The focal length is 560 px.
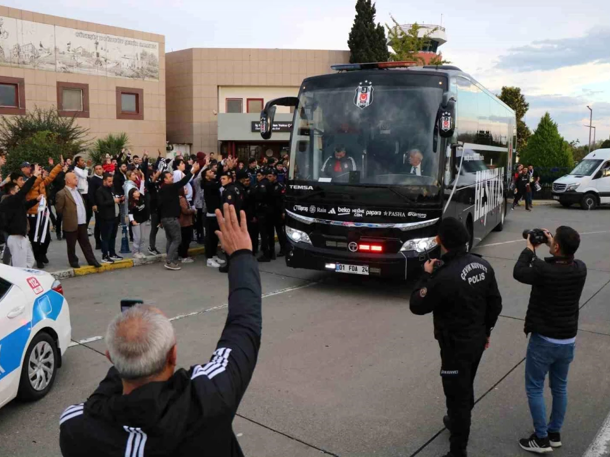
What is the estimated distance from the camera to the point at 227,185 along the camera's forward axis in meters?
10.8

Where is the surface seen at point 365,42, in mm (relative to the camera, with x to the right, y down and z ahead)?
(4077, -12617, 38034)

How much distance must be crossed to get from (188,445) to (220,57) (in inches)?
1562

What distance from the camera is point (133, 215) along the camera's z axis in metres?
11.2

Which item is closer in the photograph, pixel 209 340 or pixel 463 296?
pixel 463 296

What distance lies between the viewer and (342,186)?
8.87m

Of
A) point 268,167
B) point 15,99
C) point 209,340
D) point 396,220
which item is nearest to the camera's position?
point 209,340

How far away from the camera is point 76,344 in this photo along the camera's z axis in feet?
22.3

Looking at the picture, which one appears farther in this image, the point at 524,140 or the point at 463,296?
the point at 524,140

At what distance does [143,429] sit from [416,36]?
30.4m

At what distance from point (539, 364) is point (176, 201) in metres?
8.05

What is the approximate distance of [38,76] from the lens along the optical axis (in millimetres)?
31268

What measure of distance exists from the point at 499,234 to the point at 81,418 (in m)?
16.0

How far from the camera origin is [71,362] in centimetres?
621

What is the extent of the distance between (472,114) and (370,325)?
5404mm

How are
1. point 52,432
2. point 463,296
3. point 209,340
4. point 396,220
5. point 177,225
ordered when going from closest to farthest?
1. point 463,296
2. point 52,432
3. point 209,340
4. point 396,220
5. point 177,225

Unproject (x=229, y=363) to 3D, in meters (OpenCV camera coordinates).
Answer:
(-0.27, 0.48, 2.00)

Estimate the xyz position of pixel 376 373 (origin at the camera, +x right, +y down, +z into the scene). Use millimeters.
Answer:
(750, 1530, 5922)

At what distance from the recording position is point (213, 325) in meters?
7.55

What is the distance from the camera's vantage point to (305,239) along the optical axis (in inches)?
365

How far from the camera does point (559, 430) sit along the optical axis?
14.7 ft

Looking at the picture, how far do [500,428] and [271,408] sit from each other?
6.57 ft

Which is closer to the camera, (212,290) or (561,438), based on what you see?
(561,438)
